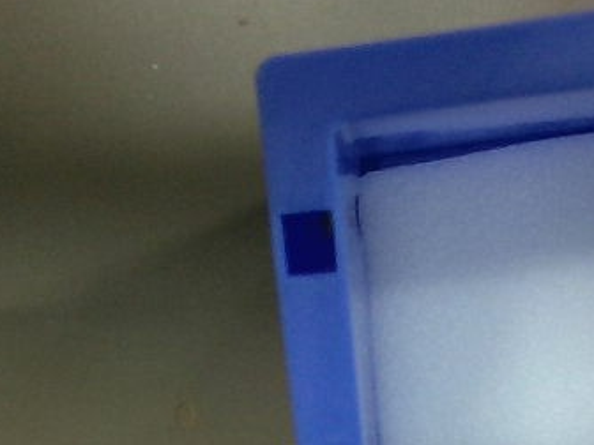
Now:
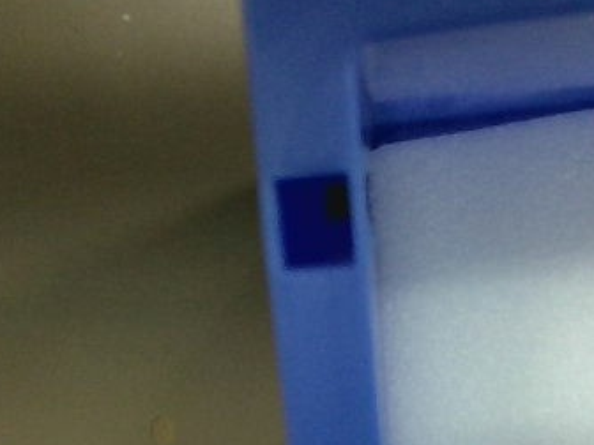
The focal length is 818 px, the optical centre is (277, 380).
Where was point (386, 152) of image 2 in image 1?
[372, 178]
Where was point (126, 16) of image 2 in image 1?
[153, 65]
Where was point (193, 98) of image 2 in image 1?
[210, 132]
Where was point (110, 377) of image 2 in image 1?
[140, 368]
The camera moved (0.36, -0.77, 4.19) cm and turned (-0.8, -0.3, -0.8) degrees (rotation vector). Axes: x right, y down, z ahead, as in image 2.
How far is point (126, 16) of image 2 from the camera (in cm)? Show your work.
Same point in image 1: (153, 65)
Lens distortion: small
With the camera's turn undone = (153, 65) rotated by (0.8, 0.3, 0.8) degrees = (161, 50)
Disparity in x = 161 − 126 = 35 px
Pixels from centre = 161 − 277 = -116 px
Depth = (focal length × move right − pixels from centre × move ahead) / disparity = (818 × 0.36 − (-116) × 4.19) / 35 = (294.48 − (-486.04)) / 35 = 780.52 / 35 = 22.3 cm
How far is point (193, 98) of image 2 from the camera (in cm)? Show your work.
Same point in image 1: (210, 132)
Lens distortion: small
With the camera's turn undone = (210, 132) rotated by (0.8, 0.3, 0.8) degrees = (218, 119)
Disparity in x = 218 − 193 = 25 px
Pixels from centre = 218 − 277 = -59 px
Depth = (focal length × move right − pixels from centre × move ahead) / disparity = (818 × 0.36 − (-59) × 4.19) / 25 = (294.48 − (-247.21)) / 25 = 541.69 / 25 = 21.7 cm
